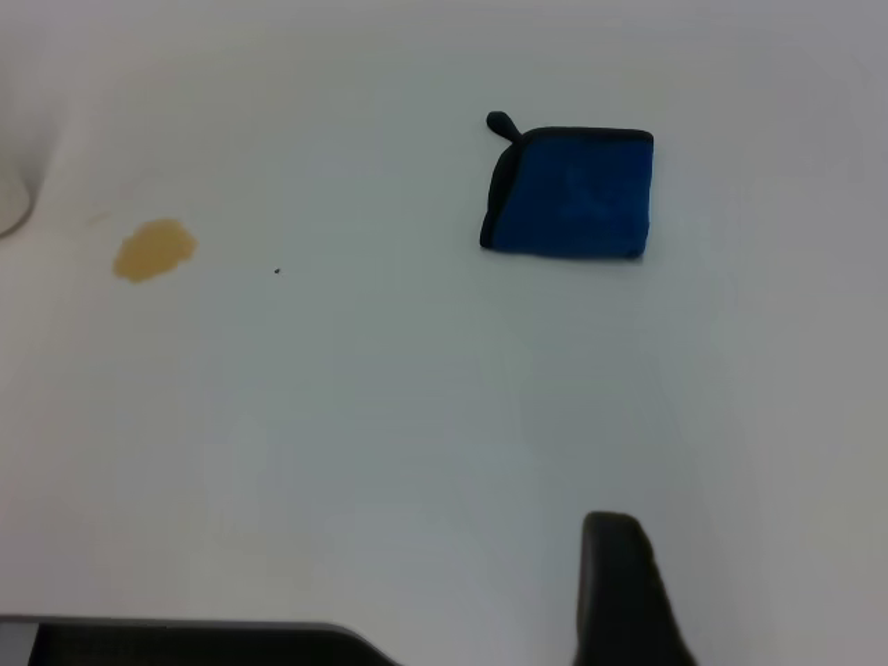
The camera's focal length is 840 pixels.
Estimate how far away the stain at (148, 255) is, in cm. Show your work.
True size ≈ 5.5 cm
Edges: (123, 276), (182, 228)
Size in pixels = √((182 − 123)² + (276 − 228)²) = 76 px
Depth = focal length × true size ÷ size in pixels = 840 × 5.5 ÷ 76 = 60.8 cm
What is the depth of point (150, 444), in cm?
53.3
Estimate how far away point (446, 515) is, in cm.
49.5
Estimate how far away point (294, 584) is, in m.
0.480
